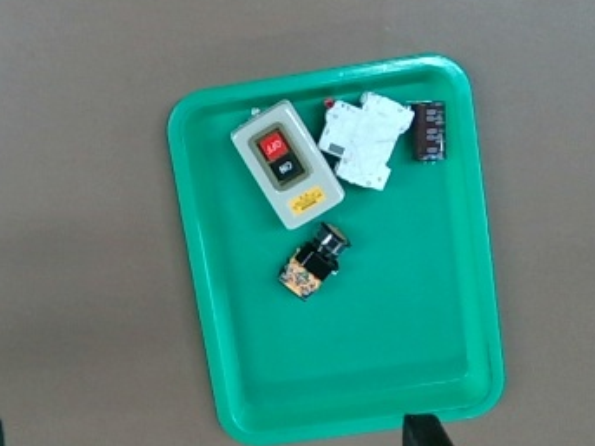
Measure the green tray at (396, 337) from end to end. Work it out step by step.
True size ≈ 33.1 cm
Endpoints: (313, 72), (365, 431)
Size in the image = √((365 − 313)² + (431 − 72)²) = 363 px
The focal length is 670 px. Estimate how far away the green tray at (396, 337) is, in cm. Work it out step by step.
Depth = focal length × true size ÷ size in the image = 670 × 33.1 ÷ 363 = 61.1 cm
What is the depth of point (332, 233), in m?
0.593
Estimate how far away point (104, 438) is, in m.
0.659
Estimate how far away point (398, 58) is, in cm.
58.8
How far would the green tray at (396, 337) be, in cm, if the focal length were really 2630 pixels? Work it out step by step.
Depth = focal length × true size ÷ size in the image = 2630 × 33.1 ÷ 363 = 239.8 cm
